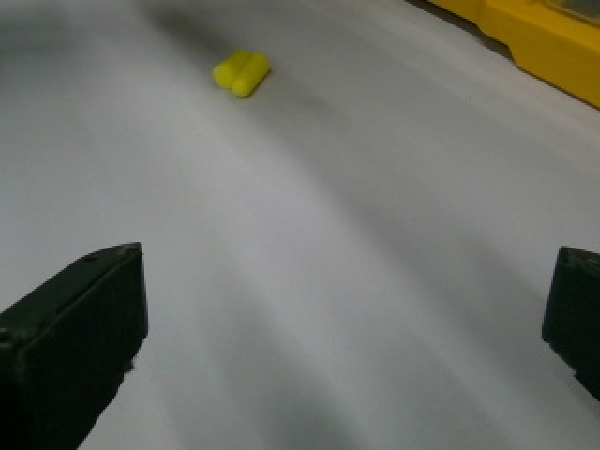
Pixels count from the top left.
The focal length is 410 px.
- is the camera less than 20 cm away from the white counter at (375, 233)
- Yep.
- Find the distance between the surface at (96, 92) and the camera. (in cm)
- It's about 23.2 cm away.
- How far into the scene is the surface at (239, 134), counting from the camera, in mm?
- The camera is 197 mm from the surface at (239, 134).
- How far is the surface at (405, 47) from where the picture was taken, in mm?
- Close to 224 mm.
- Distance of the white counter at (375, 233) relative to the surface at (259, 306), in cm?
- About 5.1 cm.
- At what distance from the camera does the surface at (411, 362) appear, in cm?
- Estimated at 12.5 cm.
